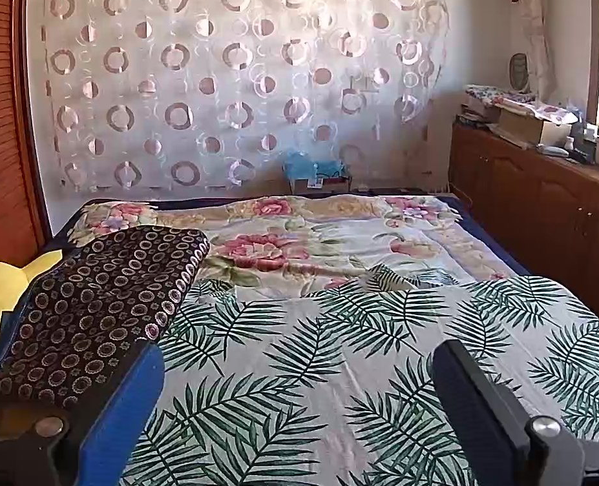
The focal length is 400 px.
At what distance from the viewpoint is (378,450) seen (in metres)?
0.27

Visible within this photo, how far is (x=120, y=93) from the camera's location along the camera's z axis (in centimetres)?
172.2

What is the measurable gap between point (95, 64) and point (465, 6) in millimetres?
1930

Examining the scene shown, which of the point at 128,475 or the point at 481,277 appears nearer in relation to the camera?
the point at 128,475

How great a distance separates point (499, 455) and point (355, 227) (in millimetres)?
1172

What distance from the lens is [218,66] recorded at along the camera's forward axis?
1750mm

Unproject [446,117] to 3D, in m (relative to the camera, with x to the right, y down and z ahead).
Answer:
(0.798, -0.679, 1.995)

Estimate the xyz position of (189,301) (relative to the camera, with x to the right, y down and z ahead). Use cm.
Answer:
(-12.6, 6.8, 44.7)

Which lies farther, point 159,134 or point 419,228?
point 159,134

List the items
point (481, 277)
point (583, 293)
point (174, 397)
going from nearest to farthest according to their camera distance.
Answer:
1. point (174, 397)
2. point (481, 277)
3. point (583, 293)

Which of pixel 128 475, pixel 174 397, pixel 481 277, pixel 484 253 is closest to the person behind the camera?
pixel 128 475

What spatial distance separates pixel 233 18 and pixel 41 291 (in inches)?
68.00

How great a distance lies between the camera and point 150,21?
159.5cm

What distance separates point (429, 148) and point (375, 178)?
345 millimetres

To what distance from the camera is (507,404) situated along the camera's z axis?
0.252ft

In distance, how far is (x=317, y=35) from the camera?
1.75 metres

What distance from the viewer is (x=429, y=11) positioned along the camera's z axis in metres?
1.74

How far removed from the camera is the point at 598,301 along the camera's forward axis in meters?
1.14

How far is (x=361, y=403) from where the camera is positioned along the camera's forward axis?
314mm

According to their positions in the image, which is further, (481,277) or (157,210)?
(157,210)

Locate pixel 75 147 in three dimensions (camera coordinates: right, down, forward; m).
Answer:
(-1.151, -0.494, 1.795)

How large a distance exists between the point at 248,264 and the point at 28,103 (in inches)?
32.93

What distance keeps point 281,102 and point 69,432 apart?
1943mm
